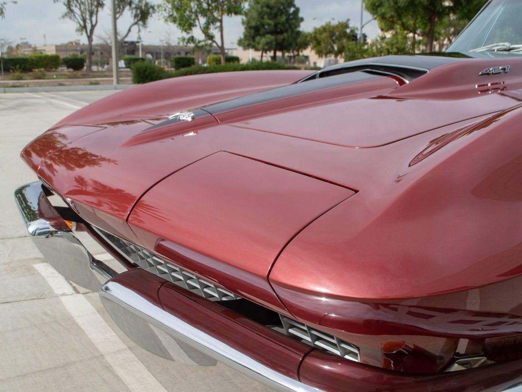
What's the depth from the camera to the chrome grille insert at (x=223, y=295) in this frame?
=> 1.76m.
